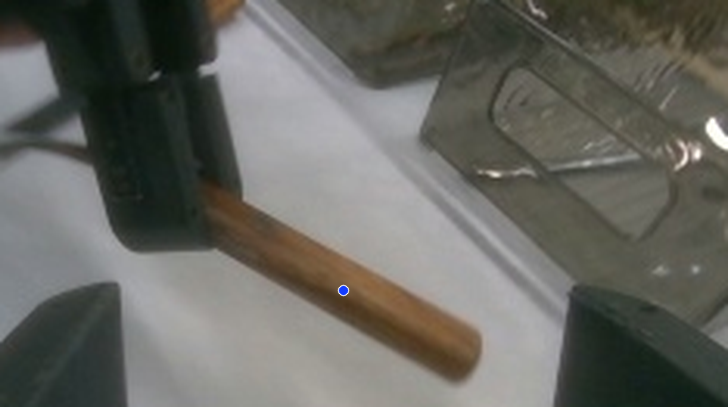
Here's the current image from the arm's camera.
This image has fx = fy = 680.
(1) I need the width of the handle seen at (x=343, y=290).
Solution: 1.3 cm
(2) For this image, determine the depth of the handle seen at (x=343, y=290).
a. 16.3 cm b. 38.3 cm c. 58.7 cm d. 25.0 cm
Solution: a. 16.3 cm
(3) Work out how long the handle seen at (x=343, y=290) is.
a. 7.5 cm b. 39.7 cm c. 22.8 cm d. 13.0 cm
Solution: a. 7.5 cm
